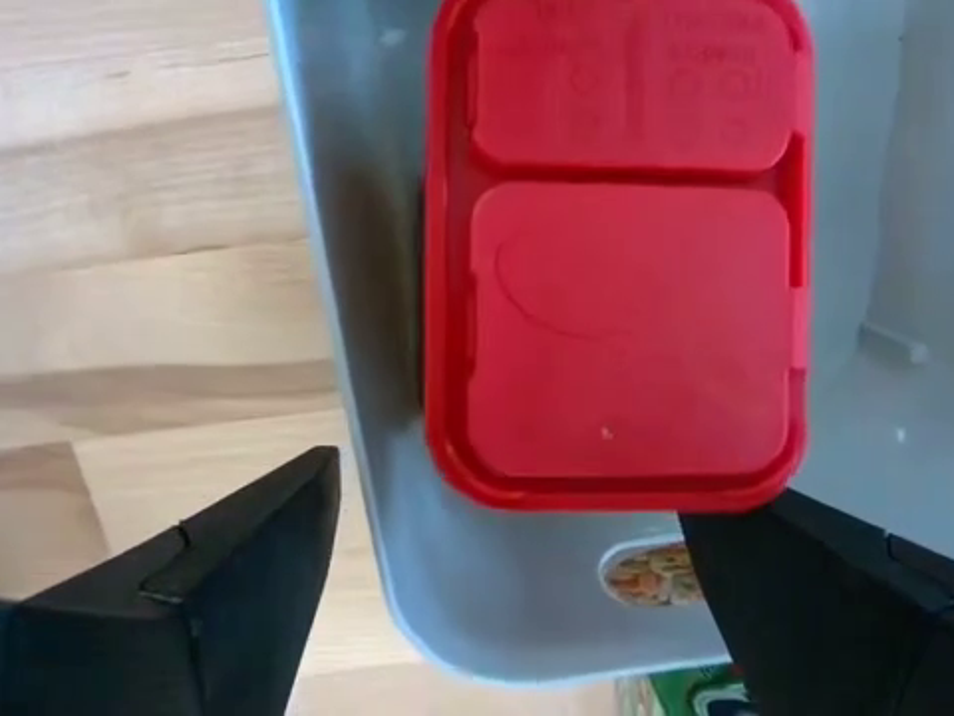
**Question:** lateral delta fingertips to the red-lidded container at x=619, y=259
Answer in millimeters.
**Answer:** 10 millimeters right to line up with the red-lidded container at x=619, y=259.

